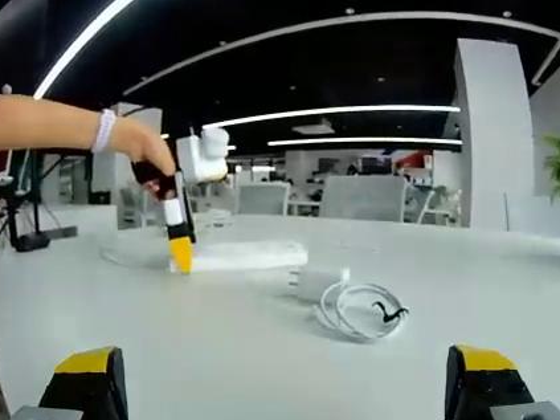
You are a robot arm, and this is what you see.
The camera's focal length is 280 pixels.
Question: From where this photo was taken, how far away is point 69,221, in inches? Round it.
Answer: About 66 inches

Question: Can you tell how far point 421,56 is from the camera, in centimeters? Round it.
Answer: About 259 centimeters

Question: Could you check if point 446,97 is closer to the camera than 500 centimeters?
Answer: Yes

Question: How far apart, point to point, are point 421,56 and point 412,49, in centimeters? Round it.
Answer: About 17 centimeters

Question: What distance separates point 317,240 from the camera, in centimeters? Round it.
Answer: About 64 centimeters

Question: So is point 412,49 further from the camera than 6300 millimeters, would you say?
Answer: No

